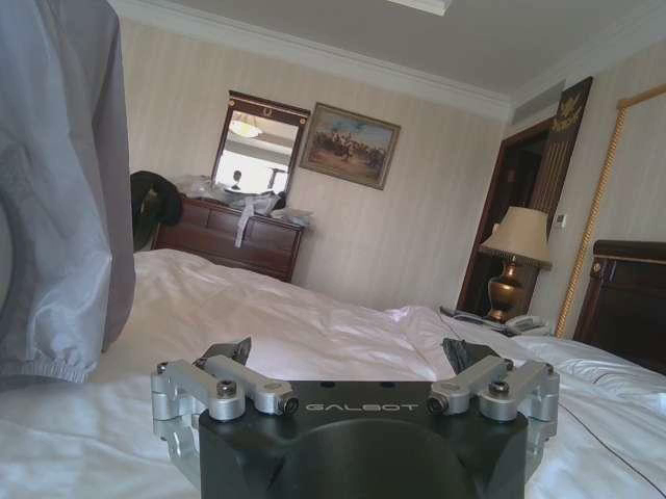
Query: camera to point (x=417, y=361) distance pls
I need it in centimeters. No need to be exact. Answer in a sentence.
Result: The depth of point (x=417, y=361) is 104 centimeters.
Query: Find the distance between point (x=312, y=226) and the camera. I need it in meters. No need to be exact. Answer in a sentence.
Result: The z-distance from the camera to point (x=312, y=226) is 3.83 meters.
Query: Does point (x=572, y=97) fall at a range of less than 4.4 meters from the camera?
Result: yes
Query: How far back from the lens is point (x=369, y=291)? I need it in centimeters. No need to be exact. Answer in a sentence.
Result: The distance between the lens and point (x=369, y=291) is 389 centimeters.
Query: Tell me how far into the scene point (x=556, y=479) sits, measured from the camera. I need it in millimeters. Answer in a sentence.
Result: In camera coordinates, point (x=556, y=479) has a depth of 533 millimeters.
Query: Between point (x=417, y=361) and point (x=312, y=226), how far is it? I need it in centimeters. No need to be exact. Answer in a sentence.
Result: The direct distance between point (x=312, y=226) and point (x=417, y=361) works out to 287 centimeters.
